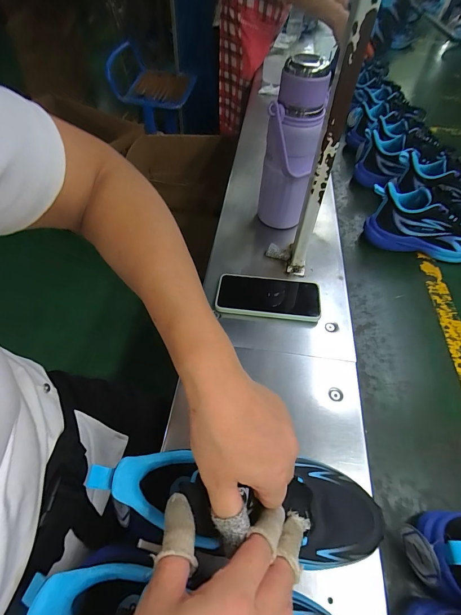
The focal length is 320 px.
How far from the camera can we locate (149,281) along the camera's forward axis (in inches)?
8.74

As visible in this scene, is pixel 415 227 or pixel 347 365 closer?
pixel 347 365

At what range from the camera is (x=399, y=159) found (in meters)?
0.662

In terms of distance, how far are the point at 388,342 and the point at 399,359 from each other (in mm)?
31

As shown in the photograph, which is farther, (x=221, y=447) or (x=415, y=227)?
(x=415, y=227)

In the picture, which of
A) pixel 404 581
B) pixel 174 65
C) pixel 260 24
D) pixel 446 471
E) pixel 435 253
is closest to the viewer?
pixel 404 581

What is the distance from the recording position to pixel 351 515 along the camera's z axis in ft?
0.924

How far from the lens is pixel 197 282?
24.4cm

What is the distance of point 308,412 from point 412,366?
0.183 m

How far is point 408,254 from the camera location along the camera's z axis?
0.621m

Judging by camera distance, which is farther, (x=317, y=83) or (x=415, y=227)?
(x=415, y=227)

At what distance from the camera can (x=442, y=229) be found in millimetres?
574

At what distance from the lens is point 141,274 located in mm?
222

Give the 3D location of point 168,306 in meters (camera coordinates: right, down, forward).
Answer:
(-0.043, -0.001, 0.220)

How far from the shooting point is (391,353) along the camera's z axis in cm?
47.3

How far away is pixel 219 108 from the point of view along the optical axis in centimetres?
134.1

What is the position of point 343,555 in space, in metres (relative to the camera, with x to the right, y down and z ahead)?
(0.097, 0.213, 0.272)

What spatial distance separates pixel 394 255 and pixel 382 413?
1.121 feet

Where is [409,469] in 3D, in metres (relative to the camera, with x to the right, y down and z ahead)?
(0.218, 0.196, 0.384)

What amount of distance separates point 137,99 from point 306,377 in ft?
4.556

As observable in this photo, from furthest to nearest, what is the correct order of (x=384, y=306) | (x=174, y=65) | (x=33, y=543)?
1. (x=174, y=65)
2. (x=384, y=306)
3. (x=33, y=543)

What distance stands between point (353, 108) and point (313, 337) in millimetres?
813

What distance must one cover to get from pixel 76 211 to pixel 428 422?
47.2 centimetres
